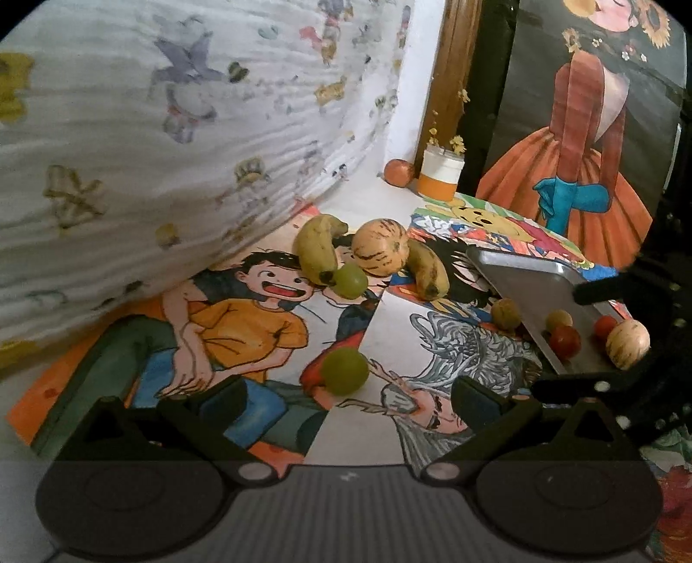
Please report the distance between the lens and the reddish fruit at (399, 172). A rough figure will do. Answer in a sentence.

The reddish fruit at (399, 172) lies at roughly 61 centimeters from the camera.

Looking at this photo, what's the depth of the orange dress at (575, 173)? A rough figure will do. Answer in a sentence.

The estimated depth of the orange dress at (575, 173) from the camera is 69 centimeters.

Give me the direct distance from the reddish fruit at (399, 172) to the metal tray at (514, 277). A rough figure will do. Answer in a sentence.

The distance separating the reddish fruit at (399, 172) and the metal tray at (514, 277) is roughly 36 centimeters.

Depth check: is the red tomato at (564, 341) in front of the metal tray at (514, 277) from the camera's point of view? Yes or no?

yes

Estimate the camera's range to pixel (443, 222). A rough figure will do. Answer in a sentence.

Relative to the camera, pixel (443, 222) sits at a depth of 46 centimeters.

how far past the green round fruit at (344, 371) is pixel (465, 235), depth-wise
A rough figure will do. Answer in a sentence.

The distance from the camera to pixel (465, 235) exceeds that to the green round fruit at (344, 371) by 28 centimeters.

